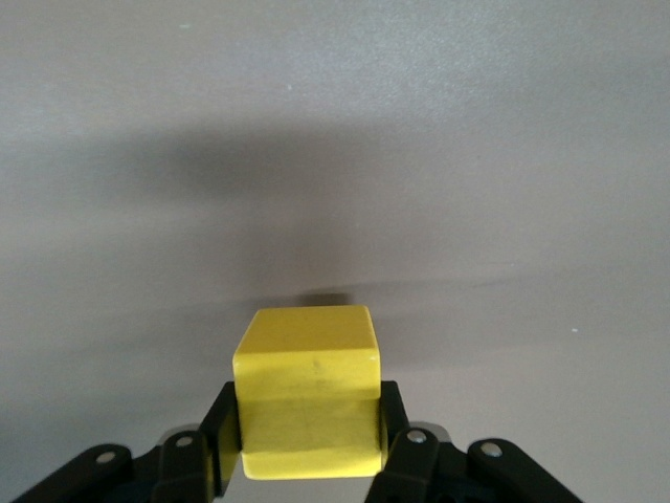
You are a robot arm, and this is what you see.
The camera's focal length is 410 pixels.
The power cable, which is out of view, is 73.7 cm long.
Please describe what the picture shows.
Two black gripper fingers hold a smooth yellow block, with a plain grey surface and soft shadows behind it.
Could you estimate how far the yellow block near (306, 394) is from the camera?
13.7cm
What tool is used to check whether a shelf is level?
A spirit level
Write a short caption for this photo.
A gripper holds a yellow block in front of a plain grey surface.
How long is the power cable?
73.7 cm
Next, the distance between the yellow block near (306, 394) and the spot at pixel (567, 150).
15.3cm
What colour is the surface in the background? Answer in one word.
Grey
